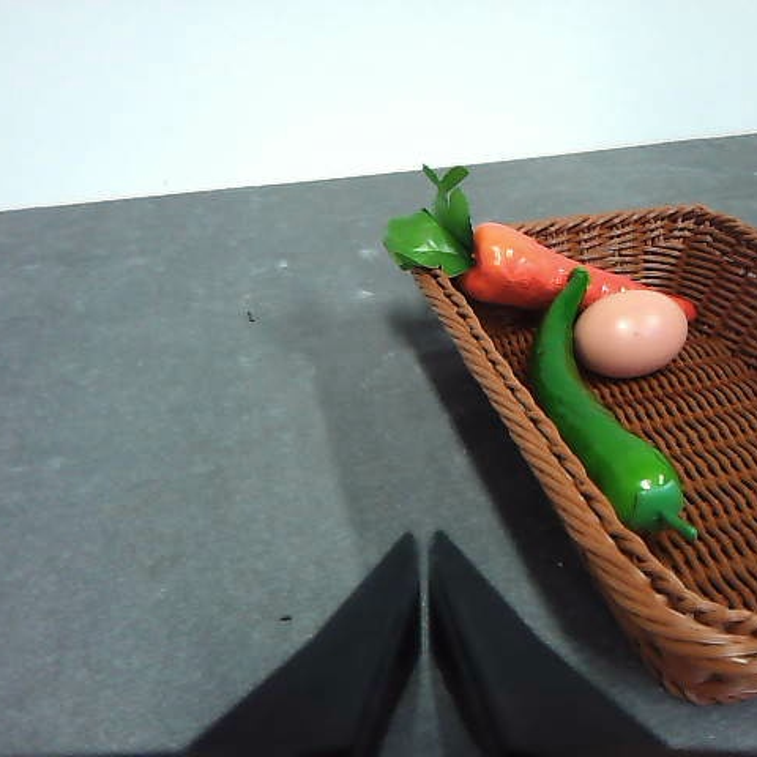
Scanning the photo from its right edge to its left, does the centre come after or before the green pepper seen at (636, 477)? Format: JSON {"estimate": "after"}
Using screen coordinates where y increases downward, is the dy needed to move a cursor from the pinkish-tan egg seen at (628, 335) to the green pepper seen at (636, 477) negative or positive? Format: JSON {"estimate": "positive"}
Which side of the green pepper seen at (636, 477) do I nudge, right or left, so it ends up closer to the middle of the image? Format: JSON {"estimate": "right"}
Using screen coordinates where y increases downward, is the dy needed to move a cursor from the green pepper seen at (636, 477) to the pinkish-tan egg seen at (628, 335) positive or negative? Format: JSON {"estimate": "negative"}
